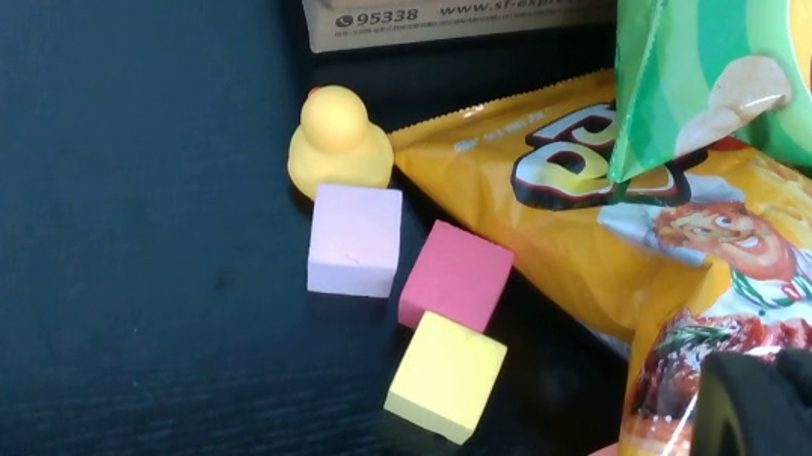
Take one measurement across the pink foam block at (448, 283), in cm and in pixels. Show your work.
True size ~ 3.7 cm
Opposite edges: (413, 268), (495, 304)
Apparent size = sqrt((495 - 413)**2 + (304 - 268)**2) = 90 px
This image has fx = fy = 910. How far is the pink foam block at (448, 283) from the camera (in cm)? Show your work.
Depth = focal length * true size / apparent size = 910 * 3.7 / 90 = 37.4 cm
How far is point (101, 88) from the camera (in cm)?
43.8
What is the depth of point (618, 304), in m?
0.343
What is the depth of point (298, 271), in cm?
40.6
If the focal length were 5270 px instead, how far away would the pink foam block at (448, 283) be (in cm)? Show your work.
Depth = focal length * true size / apparent size = 5270 * 3.7 / 90 = 216.7 cm
